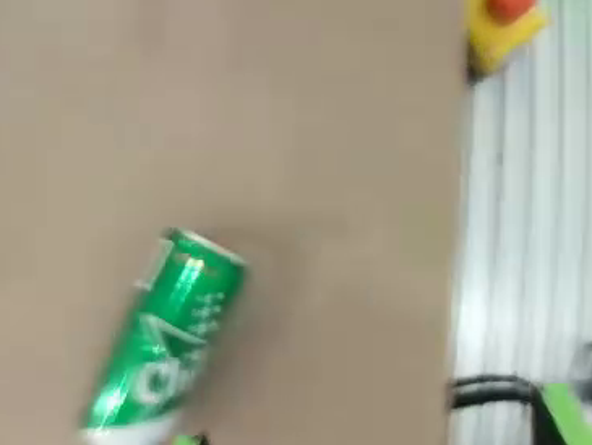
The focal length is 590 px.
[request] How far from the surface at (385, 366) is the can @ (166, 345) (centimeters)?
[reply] Roughly 13.9 centimeters.
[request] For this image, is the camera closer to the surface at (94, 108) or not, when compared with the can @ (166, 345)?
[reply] No.
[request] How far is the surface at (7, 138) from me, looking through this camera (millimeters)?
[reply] It's roughly 365 millimeters from the lens.
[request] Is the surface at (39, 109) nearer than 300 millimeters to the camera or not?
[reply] No.
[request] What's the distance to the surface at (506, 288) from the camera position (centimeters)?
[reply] 48.8 centimeters or so.
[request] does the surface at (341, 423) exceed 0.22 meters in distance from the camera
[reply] Yes.
